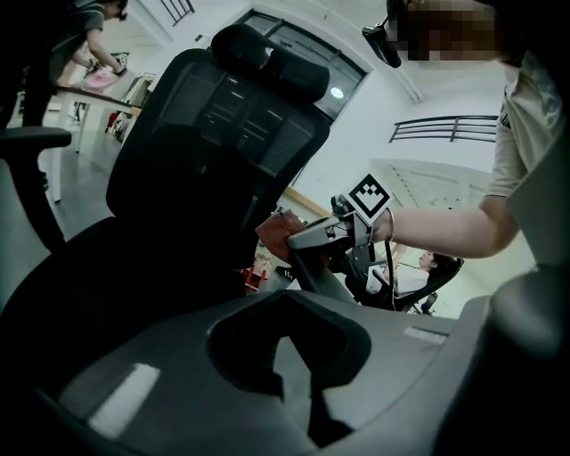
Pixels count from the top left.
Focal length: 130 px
Q1. Check if the surface at 378,195 is closer to camera than the surface at 344,175. (Y/N)
A1. Y

Q2. Which object has the greater depth, the surface at 272,280 or the surface at 247,280?
A2. The surface at 272,280

Q3. I'd like the distance from the camera to the surface at 337,162.
A3. Approximately 2.69 metres

Q4. What's the range from the camera to the surface at 337,120?
A4. Approximately 2.36 metres

Q5. Quick one: depth of the surface at 374,134?
A5. Approximately 2.46 metres

